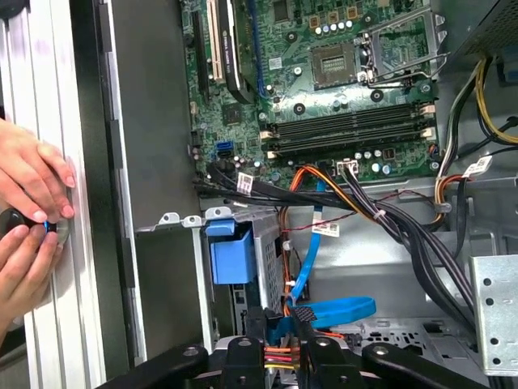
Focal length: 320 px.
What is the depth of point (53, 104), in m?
0.426
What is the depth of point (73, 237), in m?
0.422
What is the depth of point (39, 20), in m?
0.430
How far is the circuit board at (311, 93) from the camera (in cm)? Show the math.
Actual size ≈ 24.7 cm
Opposite edges: (189, 93), (435, 93)
Apparent size = 435 - 189 = 246 px
Depth = focal length · actual size / apparent size = 320 · 24.7 / 246 = 32.1 cm
